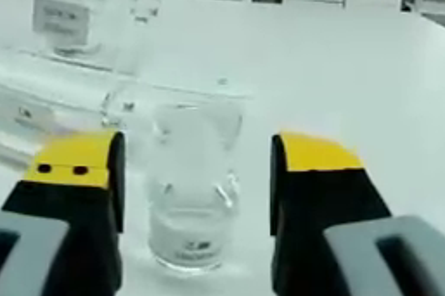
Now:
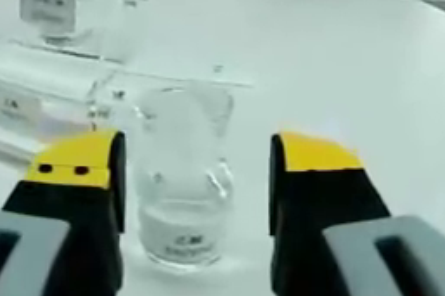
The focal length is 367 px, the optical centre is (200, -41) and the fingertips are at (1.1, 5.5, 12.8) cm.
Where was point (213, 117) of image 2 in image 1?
[223, 133]
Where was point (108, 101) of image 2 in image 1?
[119, 112]
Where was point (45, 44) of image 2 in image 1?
[57, 55]
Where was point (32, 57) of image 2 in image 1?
[44, 68]
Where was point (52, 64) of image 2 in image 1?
[64, 75]
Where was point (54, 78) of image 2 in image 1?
[66, 89]
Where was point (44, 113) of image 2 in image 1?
[57, 123]
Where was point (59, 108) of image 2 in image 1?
[72, 118]
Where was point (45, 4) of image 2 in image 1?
[59, 17]
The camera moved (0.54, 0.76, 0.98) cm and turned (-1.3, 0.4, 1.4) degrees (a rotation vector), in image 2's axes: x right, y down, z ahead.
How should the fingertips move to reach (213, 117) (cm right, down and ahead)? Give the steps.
In image 1: (223, 133)
Lens distortion: too large to triangulate
Estimated depth ≈ 13.0 cm
Right of the camera ≈ 0.5 cm
Down from the camera ≈ 6.0 cm
From the fingertips = (right, down, depth) - fingertips = (0.5, 6.0, 13.0) - (1.1, 5.5, 12.8) = (-0.6, 0.5, 0.2) cm
Between the fingers? yes
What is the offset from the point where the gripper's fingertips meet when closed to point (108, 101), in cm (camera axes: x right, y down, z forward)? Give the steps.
In image 1: (119, 112)
Lens distortion: noticeable, but triangulation still works here
Corrected for the turn = (119, 112) rotated by (1.3, -0.4, -1.4) degrees = (121, 104)
Shift in x = 121 - 108 = 13 px
Pixels from centre = 121 - 200 = -79 px
Depth = (focal length × move right - pixels from centre × move ahead) / shift = (367 × 0.54 - (-79) × 0.98) / 13 = (198.18 - (-77.42)) / 13 = 275.6 / 13 = 21.2 cm
Right of the camera ≈ -5.8 cm
Down from the camera ≈ 8.8 cm
From the fingertips = (right, down, depth) - fingertips = (-5.8, 8.8, 21.2) - (1.1, 5.5, 12.8) = (-6.9, 3.3, 8.4) cm
Between the fingers? no
